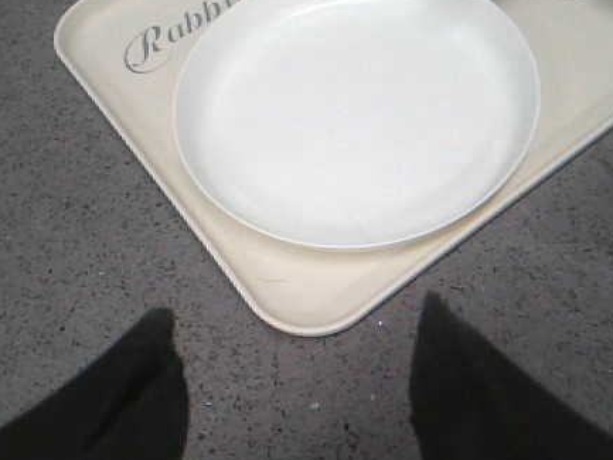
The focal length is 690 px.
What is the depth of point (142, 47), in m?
0.410
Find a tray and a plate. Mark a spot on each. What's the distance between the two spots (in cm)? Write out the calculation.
Tray: pixel (609, 43), depth ≈ 36.5 cm
Plate: pixel (357, 102), depth ≈ 36.4 cm
Difference across the image ≈ 13.5 cm
Depth difference = 36.5 - 36.4 = 0.1 cm
Straight-line distance = √(difference across the image² + depth difference²) = √(13.5² + 0.1²) = 13.5 cm
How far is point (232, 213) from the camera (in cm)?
32.2
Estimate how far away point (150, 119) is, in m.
0.380
